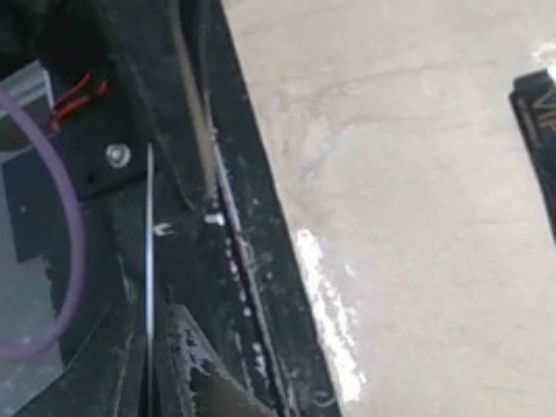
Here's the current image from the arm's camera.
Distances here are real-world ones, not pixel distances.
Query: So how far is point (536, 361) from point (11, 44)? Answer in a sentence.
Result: From point (536, 361) to point (11, 44) it is 284mm.
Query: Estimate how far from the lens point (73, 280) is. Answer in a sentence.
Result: In camera coordinates, point (73, 280) has a depth of 452mm.
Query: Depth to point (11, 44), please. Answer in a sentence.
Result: Measured from the camera, point (11, 44) is 439mm away.
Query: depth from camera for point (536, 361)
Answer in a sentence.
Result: From the viewpoint of this photo, point (536, 361) is 395mm away.
